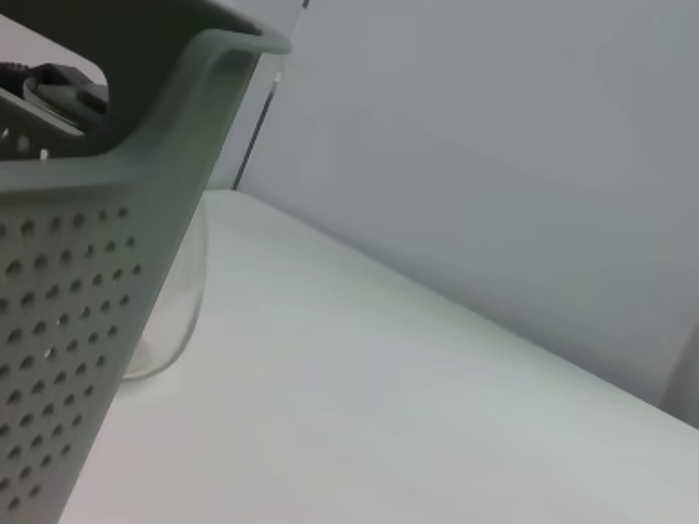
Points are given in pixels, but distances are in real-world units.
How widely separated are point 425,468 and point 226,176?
42.0cm

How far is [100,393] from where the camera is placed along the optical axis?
342 millimetres

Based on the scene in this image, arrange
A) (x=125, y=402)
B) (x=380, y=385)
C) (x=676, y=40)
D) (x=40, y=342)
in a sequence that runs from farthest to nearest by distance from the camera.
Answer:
(x=676, y=40)
(x=380, y=385)
(x=125, y=402)
(x=40, y=342)

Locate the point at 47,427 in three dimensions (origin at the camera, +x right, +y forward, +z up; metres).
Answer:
(-0.084, 0.318, -0.046)

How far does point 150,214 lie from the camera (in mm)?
313

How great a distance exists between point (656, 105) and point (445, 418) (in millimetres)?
337

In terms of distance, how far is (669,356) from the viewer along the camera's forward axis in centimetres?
87.3

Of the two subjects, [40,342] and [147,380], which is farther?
[147,380]

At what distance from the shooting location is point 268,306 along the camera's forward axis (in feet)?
2.284

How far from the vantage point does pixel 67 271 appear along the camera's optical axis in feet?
0.939

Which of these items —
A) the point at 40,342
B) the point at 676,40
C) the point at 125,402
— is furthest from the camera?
the point at 676,40

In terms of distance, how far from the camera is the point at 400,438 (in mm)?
585

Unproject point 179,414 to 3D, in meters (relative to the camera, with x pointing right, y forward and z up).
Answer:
(-0.078, 0.514, -0.070)

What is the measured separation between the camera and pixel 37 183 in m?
0.242

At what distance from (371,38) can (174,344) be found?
392 millimetres

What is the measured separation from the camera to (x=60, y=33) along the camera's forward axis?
389 mm

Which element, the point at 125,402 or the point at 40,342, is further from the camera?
the point at 125,402

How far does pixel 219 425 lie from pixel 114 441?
0.063 m

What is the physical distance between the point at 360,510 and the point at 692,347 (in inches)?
18.87

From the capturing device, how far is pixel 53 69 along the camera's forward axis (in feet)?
1.695

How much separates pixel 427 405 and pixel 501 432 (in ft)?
0.158

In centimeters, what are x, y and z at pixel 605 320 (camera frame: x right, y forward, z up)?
(20.6, 87.8, -4.7)

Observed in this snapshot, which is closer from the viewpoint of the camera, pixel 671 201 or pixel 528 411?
pixel 528 411
